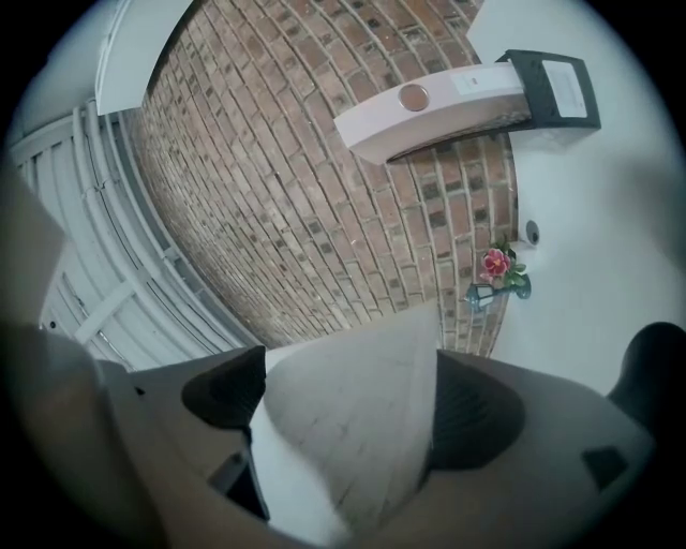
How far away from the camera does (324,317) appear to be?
0.80m

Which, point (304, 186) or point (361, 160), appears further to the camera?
point (304, 186)

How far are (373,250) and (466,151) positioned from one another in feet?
1.18

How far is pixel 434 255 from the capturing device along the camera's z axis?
0.44 meters

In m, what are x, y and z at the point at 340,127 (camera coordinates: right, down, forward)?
(-0.002, -0.153, 0.135)

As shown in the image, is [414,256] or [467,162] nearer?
[467,162]

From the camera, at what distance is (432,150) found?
0.28 meters

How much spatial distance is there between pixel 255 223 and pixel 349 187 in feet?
1.28

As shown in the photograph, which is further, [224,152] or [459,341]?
[459,341]

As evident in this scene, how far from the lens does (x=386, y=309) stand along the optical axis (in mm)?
628

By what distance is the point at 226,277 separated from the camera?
883 mm

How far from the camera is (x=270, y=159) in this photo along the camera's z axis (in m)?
0.40

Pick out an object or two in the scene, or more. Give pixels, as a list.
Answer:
- shade [358, 430]

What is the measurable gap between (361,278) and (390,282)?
10.2cm

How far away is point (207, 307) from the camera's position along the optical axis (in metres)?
1.17

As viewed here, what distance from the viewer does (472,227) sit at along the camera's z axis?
354 mm

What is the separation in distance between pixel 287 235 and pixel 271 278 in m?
0.28

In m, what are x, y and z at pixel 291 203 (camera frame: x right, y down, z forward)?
(-0.160, -0.222, 0.473)
